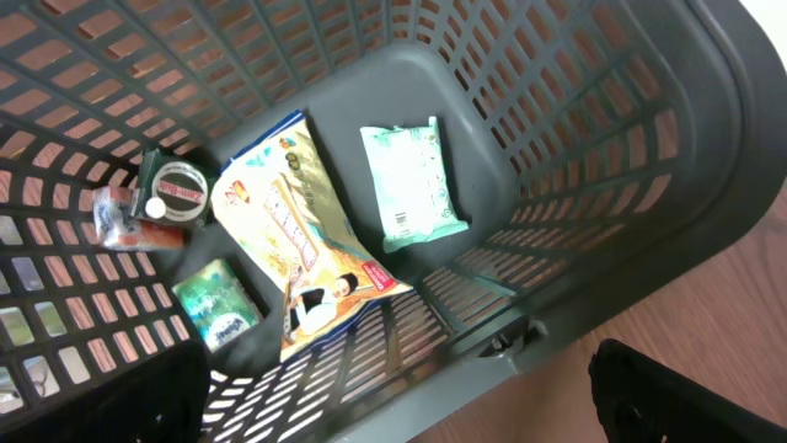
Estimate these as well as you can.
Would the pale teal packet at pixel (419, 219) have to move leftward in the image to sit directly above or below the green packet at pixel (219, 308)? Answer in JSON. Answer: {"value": "yes"}
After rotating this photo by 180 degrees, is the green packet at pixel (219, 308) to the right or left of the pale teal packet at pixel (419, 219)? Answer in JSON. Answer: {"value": "right"}
